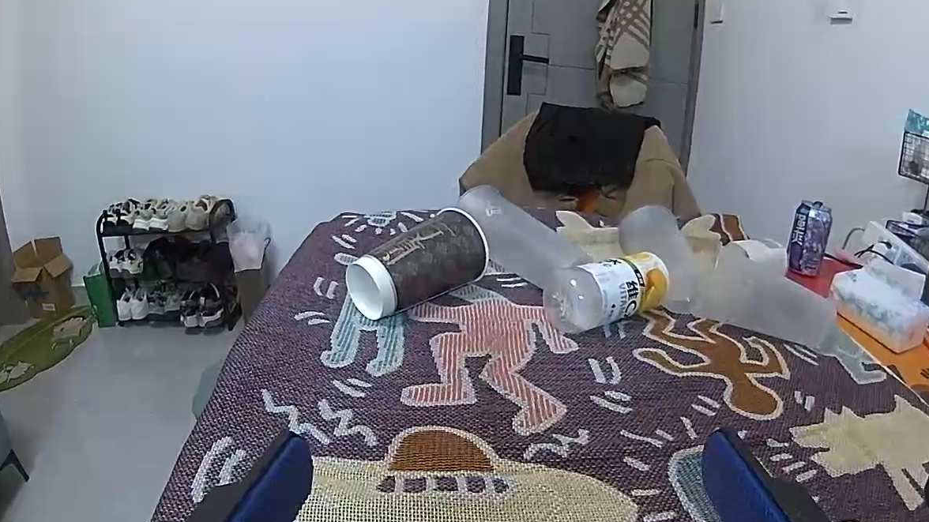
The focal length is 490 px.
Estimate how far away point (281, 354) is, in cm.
37.9
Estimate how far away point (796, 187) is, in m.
1.296
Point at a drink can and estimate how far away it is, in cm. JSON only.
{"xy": [813, 220], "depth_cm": 63.5}
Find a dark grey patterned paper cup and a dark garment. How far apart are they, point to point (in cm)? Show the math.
Dark grey patterned paper cup: at (440, 257), depth ≈ 48.0 cm
Dark garment: at (576, 149), depth ≈ 114.5 cm
Offset across the image ≈ 40.1 cm
Depth offset = 114.5 − 48.0 = 66.5 cm
Straight-line distance = √(offset across the image² + depth offset²) = √(40.1² + 66.5²) = 77.7 cm
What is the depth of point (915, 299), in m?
0.455
